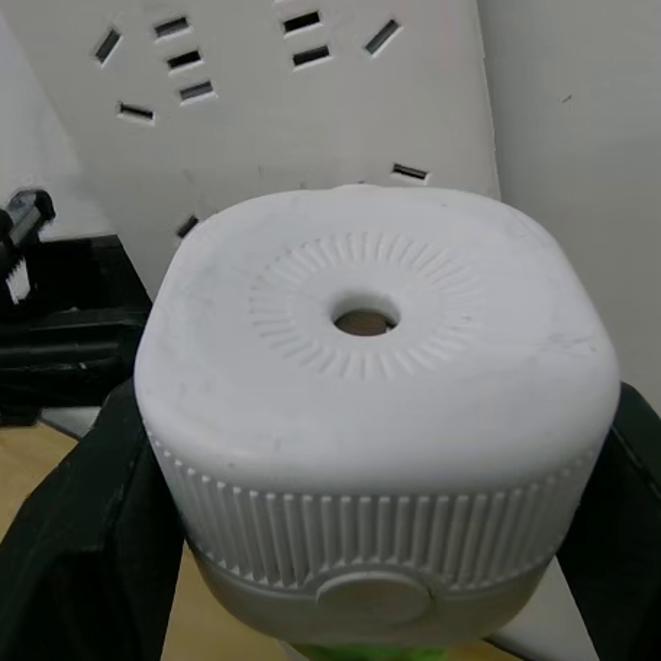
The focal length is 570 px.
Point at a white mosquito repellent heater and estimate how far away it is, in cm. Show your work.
Pixel: (377, 370)
Edge pixels: (142, 415), (612, 415)
Size in the image = 612 - 142 = 470 px
True size ≈ 5.2 cm
Distance = focal length · true size / size in the image = 570 · 5.2 / 470 = 6.3 cm
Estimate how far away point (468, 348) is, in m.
0.065
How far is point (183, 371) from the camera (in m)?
0.064
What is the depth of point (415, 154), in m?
0.109
